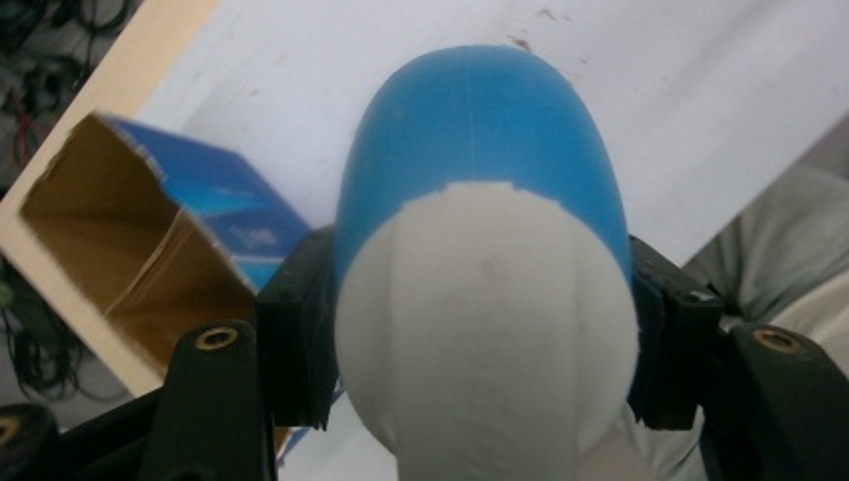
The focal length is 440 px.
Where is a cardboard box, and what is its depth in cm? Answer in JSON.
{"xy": [137, 195], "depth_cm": 37.9}
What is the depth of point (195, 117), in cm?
45.5
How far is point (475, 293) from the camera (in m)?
0.053
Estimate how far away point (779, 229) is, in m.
0.473
